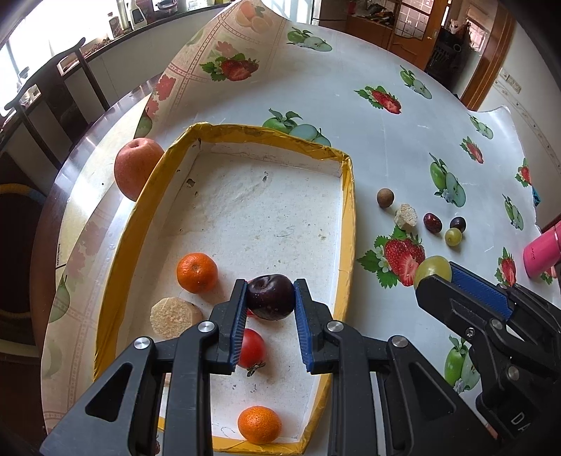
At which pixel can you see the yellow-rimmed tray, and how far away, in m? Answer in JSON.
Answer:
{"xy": [346, 225], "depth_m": 0.191}

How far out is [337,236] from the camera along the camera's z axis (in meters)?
0.212

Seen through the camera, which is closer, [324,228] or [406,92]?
[324,228]

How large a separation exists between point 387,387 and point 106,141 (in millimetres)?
543

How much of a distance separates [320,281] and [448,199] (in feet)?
0.812

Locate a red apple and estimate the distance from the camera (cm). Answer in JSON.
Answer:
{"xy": [137, 167], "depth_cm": 18.3}

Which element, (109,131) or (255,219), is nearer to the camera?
(255,219)

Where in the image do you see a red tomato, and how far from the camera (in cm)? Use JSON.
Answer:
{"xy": [251, 349], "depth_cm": 14.4}

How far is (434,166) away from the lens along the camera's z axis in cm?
25.4

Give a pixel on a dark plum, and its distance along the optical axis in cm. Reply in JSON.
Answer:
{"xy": [270, 296], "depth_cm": 10.9}

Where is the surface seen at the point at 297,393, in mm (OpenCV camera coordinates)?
(24, 143, 148)

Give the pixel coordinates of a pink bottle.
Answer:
[543, 251]

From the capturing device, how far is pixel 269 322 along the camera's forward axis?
6.97 inches

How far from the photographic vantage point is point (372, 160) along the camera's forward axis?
252mm

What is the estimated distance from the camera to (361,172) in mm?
248

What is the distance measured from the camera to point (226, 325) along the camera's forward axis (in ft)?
0.268

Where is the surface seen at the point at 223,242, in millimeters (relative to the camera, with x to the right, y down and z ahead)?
(-45, 12, 209)

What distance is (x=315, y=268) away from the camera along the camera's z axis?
0.199m

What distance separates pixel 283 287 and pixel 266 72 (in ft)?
1.085

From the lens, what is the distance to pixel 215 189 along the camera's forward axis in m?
0.232

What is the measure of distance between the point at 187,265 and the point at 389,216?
0.222 m

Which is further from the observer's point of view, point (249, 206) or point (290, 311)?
point (249, 206)
